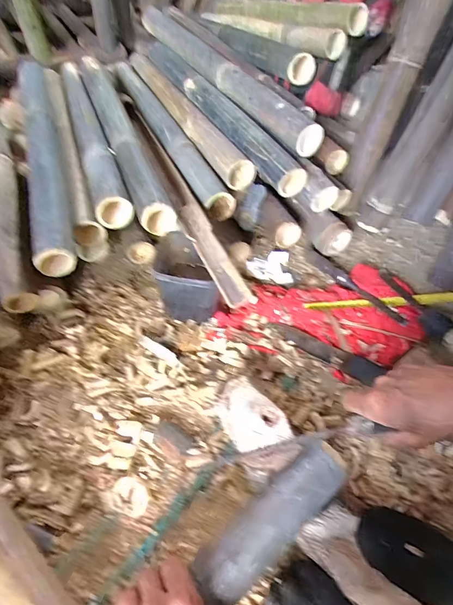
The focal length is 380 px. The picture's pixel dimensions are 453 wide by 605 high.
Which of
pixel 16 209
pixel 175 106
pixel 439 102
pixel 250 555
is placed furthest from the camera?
pixel 175 106

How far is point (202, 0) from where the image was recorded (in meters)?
1.536

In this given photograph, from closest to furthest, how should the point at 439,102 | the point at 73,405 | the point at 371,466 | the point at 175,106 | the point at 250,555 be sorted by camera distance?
the point at 250,555
the point at 371,466
the point at 73,405
the point at 439,102
the point at 175,106

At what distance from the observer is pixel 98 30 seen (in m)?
1.375

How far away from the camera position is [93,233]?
0.652 m

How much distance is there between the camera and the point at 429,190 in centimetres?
84.4

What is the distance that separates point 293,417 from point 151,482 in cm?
20.9

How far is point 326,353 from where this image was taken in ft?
2.029

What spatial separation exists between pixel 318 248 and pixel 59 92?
711mm

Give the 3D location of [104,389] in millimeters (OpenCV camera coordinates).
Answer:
(-185, 132, 576)

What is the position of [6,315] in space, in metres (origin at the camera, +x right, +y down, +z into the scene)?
(-0.341, 0.020, 0.588)

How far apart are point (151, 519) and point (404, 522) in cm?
30.3

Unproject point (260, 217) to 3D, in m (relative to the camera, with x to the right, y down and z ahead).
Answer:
(0.066, -0.165, 0.737)

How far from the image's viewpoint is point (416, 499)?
1.598 feet

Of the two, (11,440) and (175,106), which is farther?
(175,106)

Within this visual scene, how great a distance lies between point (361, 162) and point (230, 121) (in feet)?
0.939

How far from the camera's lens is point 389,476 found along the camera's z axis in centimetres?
50.4

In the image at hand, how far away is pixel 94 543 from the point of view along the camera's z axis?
0.454 metres

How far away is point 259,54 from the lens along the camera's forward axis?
820mm

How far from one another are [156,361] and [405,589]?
41.3cm

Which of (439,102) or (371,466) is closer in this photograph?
(371,466)

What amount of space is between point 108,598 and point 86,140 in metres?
0.713
